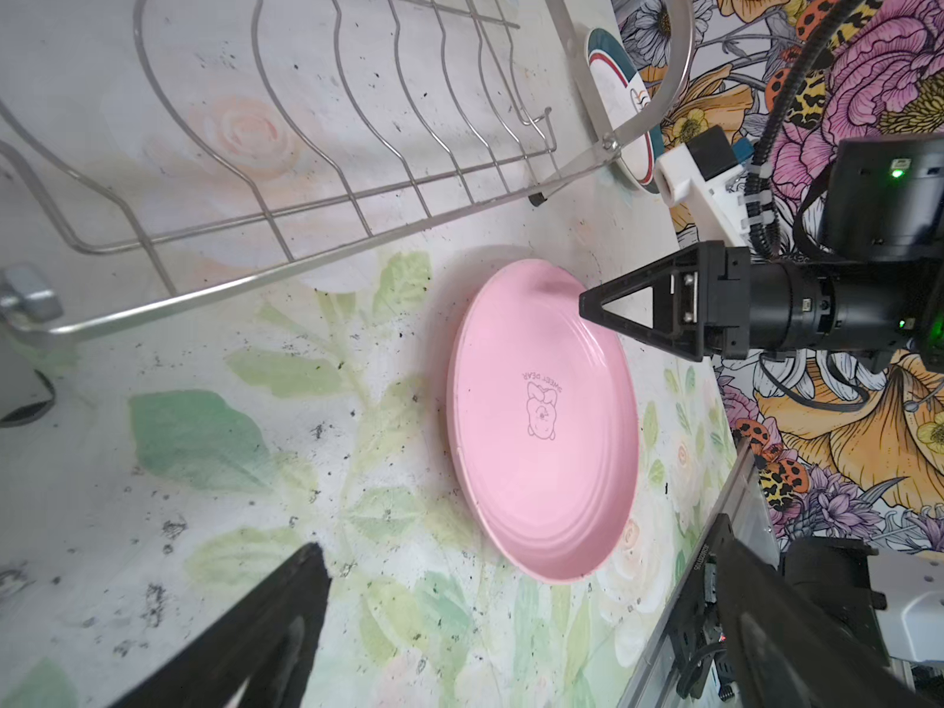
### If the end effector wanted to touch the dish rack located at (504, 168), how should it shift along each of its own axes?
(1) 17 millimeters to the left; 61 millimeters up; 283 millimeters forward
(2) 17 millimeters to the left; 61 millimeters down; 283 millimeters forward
1

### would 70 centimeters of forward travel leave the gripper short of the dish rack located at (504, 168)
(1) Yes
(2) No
2

